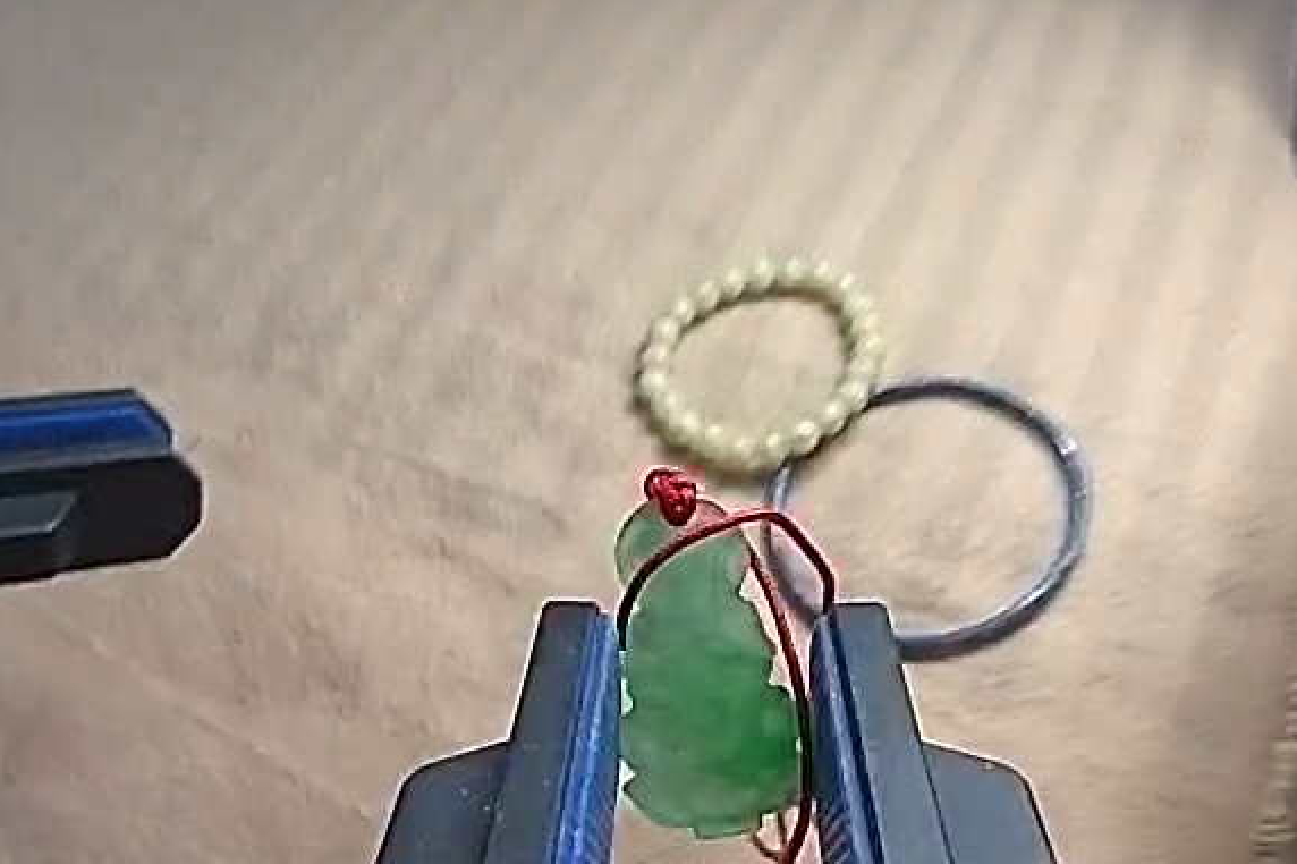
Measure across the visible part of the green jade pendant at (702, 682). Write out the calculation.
True size: about 2.7 cm
Endpoints: (686, 551), (721, 836)
Size in the image = sqrt((721 - 686)^2 + (836 - 551)^2) = 287 px
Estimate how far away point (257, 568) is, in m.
0.316
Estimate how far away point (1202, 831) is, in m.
0.244
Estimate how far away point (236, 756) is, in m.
0.283
